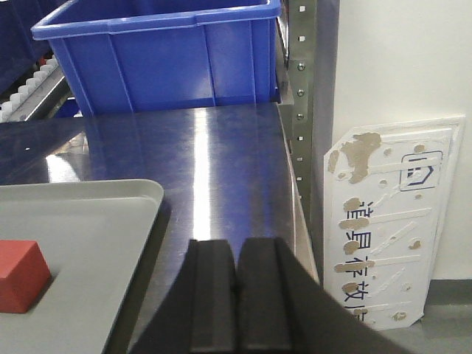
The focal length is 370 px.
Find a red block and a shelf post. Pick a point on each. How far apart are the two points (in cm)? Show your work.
Red block: at (21, 274), depth ≈ 25.6 cm
Shelf post: at (304, 110), depth ≈ 71.6 cm
Gap across the image ≈ 33.6 cm
Depth gap = 71.6 - 25.6 = 46.0 cm
Straight-line distance = √(gap across the image² + depth gap²) = √(33.6² + 46.0²) = 57.0 cm
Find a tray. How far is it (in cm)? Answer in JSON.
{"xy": [88, 228], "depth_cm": 33.9}
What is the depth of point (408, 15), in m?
0.69
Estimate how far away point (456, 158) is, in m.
0.84
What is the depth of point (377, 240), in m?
0.93
